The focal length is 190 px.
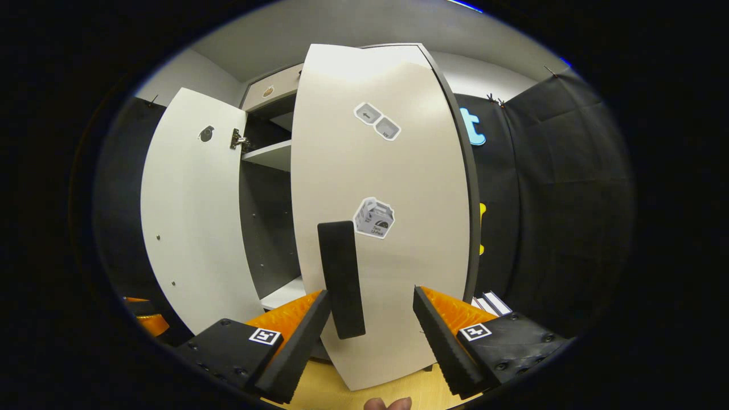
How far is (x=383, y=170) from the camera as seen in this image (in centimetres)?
25.1

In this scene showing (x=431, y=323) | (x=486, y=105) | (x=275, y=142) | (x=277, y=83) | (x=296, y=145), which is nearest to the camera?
(x=431, y=323)

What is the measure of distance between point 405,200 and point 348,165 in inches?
3.84

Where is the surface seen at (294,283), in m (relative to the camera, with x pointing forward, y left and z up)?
(0.558, 0.251, -0.296)

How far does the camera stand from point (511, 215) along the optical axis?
793mm

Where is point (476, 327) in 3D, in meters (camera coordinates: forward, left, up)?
(0.061, -0.056, -0.068)

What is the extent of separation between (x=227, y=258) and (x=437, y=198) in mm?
443

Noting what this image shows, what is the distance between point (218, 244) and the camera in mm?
293

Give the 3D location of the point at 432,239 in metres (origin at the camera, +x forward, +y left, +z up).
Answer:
(0.251, -0.097, -0.050)

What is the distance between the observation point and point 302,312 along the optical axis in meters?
0.101

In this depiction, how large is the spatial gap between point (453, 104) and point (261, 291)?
0.682 meters

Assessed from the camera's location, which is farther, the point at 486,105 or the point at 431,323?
the point at 486,105

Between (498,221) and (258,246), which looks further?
(498,221)

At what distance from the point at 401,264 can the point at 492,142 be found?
102.6 cm

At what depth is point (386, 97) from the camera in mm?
251

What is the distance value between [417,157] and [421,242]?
0.463 feet

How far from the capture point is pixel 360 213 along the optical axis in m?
0.250

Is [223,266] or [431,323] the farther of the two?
[223,266]

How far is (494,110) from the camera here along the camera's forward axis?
79.8cm

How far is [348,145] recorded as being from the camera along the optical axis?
0.821 ft

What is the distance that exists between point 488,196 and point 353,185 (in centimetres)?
87.9

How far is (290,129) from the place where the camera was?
589mm

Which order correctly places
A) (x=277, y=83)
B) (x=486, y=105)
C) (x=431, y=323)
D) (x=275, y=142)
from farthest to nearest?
(x=486, y=105), (x=275, y=142), (x=277, y=83), (x=431, y=323)
